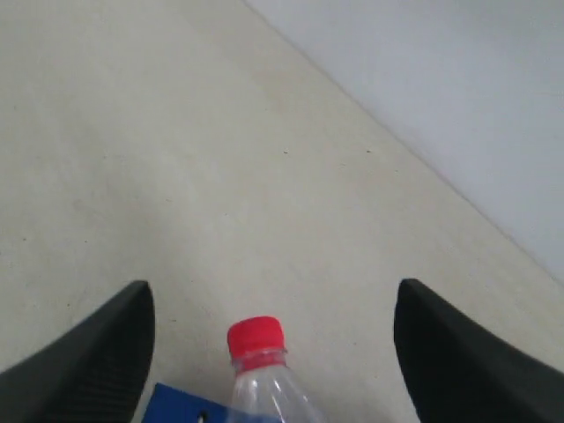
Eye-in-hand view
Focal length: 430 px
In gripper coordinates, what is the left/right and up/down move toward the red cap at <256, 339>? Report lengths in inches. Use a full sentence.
To center the red cap at <256, 339> on the tool axis, the gripper moves 0.5 inches left and 3.5 inches down.
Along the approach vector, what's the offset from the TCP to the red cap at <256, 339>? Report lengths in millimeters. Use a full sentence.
To be level with the red cap at <256, 339>, the gripper must still advance 98 millimeters.
